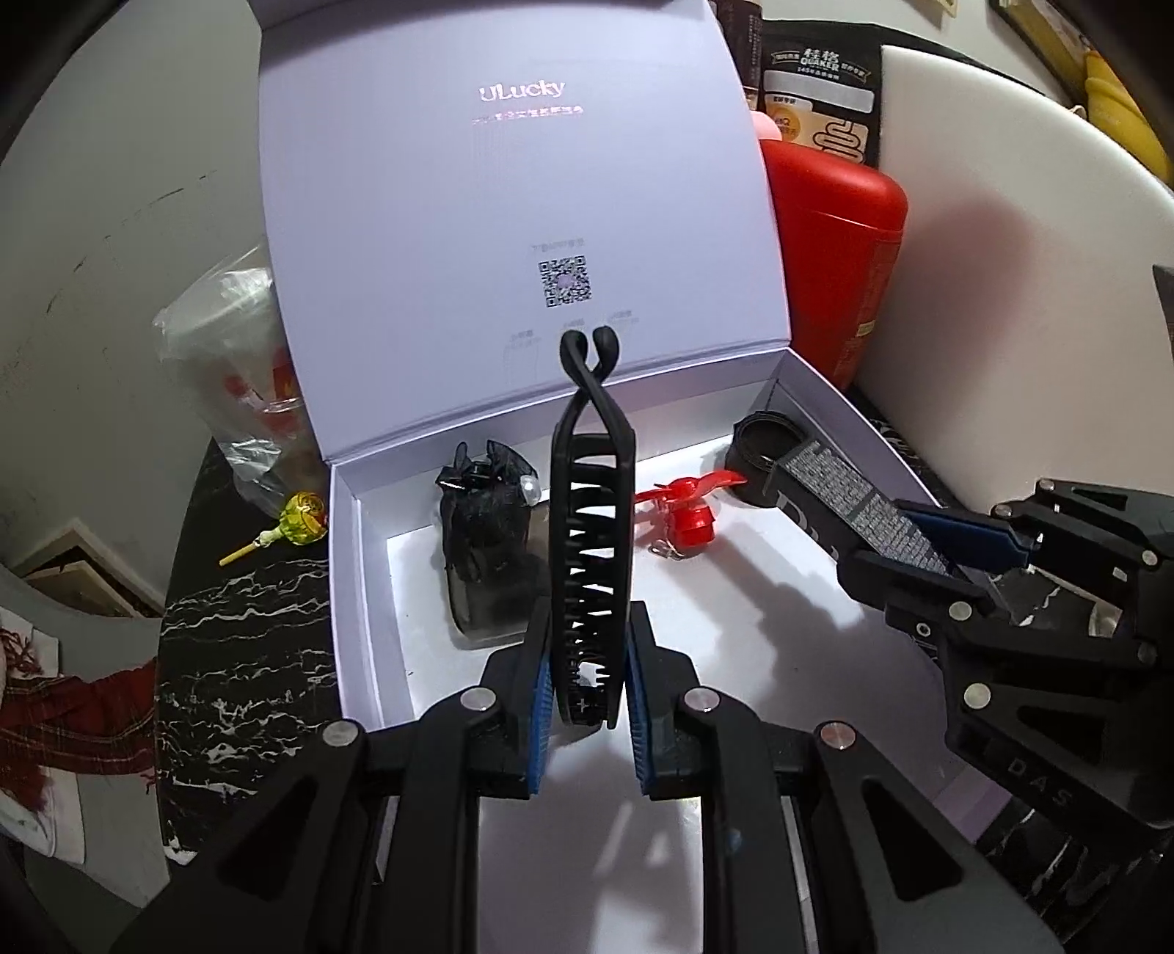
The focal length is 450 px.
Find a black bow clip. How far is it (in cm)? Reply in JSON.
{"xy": [483, 521], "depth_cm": 14.2}
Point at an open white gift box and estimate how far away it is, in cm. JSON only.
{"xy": [366, 573], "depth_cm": 16.1}
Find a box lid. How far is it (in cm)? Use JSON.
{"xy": [513, 219], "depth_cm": 14.8}
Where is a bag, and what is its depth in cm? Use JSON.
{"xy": [235, 382], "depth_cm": 15.0}
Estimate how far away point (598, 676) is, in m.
0.102
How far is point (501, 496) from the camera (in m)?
0.146
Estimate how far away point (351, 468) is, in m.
0.164
